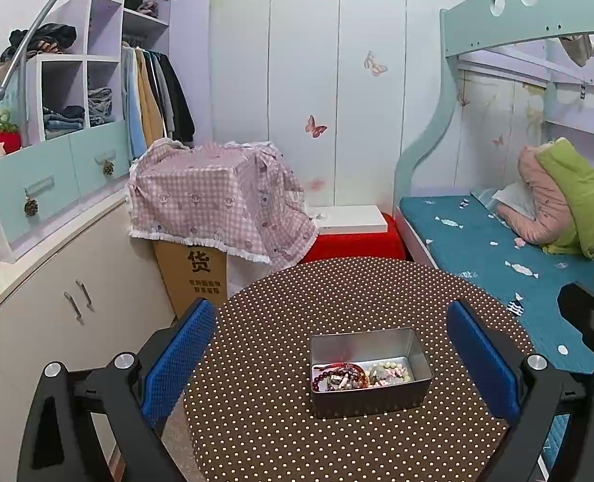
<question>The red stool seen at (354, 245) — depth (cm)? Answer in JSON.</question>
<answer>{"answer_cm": 152.9}</answer>
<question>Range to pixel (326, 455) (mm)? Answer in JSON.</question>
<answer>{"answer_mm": 271}</answer>
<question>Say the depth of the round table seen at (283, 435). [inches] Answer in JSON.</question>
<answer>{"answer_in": 11.8}</answer>
